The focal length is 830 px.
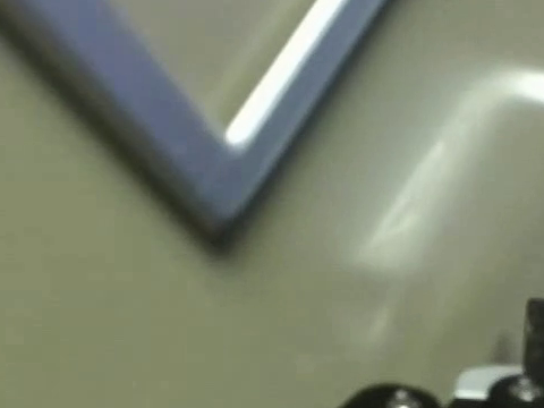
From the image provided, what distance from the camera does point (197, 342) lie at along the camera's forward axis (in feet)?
0.394

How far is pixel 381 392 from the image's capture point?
0.120m

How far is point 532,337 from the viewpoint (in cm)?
14.3

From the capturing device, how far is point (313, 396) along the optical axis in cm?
14.0

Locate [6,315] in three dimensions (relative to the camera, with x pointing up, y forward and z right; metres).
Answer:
(-0.013, 0.100, -0.029)

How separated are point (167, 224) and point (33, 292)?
2.0 cm

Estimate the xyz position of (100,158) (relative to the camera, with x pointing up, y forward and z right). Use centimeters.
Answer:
(0.5, 10.9, -2.0)

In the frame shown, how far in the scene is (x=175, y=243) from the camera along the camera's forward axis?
0.383 feet

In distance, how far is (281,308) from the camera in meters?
0.132

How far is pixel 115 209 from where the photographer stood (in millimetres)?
110

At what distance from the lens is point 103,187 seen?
10.9 centimetres

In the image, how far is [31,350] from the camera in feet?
0.337

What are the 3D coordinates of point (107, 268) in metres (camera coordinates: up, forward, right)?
(-0.008, 0.110, -0.020)
